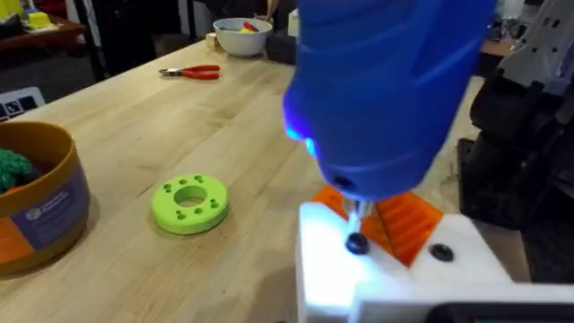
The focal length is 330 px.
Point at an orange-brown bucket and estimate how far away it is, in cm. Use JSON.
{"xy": [45, 210], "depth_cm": 29.1}
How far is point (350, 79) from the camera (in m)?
0.090
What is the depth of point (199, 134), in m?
0.538
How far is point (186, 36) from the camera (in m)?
2.482
